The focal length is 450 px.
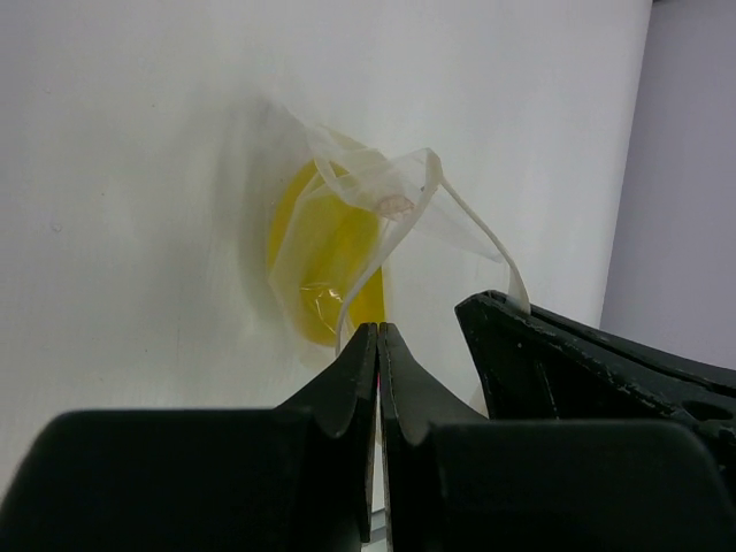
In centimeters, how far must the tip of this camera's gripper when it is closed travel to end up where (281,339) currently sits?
12.1

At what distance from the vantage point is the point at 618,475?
0.102 feet

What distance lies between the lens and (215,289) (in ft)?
0.734

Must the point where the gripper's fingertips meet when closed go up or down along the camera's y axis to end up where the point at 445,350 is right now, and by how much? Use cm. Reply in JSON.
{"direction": "down", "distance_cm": 4.3}

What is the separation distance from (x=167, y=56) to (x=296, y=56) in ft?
0.233

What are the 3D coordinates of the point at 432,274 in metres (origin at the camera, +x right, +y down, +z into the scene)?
(0.046, -0.002, 0.352)

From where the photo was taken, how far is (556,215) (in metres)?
0.509

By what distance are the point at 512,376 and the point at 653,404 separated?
0.151ft

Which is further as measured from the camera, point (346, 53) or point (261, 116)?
point (346, 53)

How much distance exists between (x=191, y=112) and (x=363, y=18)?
13.2 cm

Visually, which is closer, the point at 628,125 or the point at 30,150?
the point at 30,150

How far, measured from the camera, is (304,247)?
245 millimetres

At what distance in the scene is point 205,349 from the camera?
0.733 feet

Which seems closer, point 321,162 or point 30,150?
point 30,150

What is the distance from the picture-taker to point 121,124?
185mm

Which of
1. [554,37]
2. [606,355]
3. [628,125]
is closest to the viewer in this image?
[606,355]

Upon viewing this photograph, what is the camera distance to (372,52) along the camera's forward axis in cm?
28.1

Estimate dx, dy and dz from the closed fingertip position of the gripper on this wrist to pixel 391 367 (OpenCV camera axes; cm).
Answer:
(0.3, 0.2, -4.7)

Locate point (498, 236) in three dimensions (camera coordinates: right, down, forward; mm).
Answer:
(116, -38, 420)

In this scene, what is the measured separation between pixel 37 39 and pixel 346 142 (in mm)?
154

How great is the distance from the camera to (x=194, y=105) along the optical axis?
206 millimetres

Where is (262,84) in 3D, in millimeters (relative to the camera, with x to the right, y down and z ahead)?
(-57, -99, 230)

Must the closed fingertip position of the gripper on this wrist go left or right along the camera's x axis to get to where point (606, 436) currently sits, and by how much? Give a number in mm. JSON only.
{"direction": "right", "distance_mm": 16}

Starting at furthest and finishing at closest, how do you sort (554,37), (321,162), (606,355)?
(554,37), (321,162), (606,355)

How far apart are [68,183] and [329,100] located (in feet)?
0.472

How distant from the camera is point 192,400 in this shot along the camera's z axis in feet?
0.727

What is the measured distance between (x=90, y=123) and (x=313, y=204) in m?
0.107
